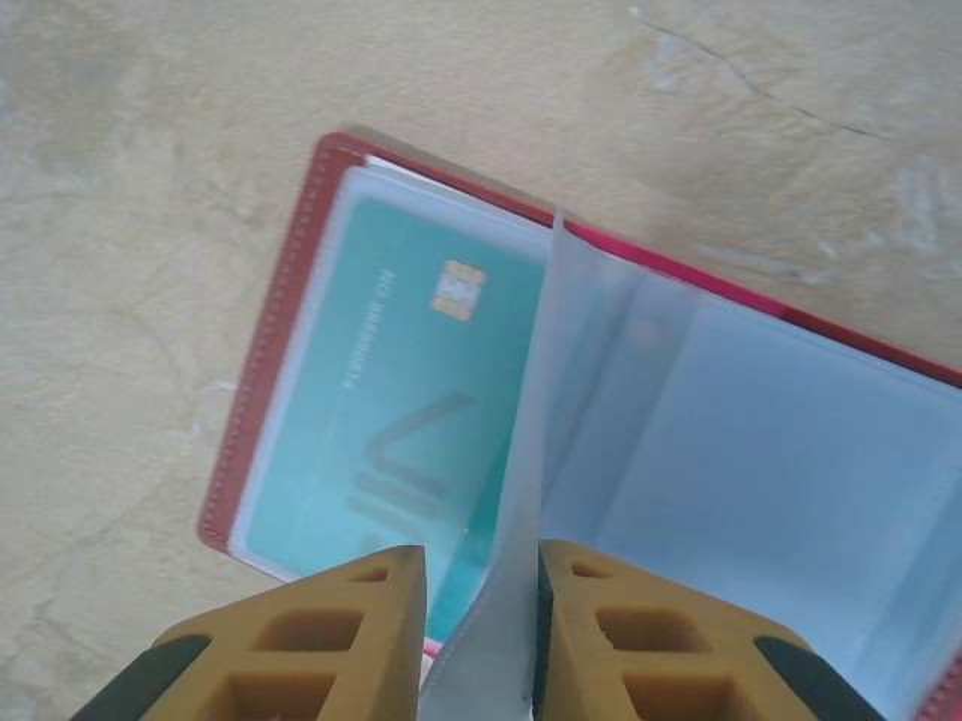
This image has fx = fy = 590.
offset fingertips→the teal credit card at <391, 406>, gripper frame, all three axes
A: 20 mm to the right, 4 mm up, 43 mm forward
B: 20 mm to the left, 4 mm up, 43 mm forward
B
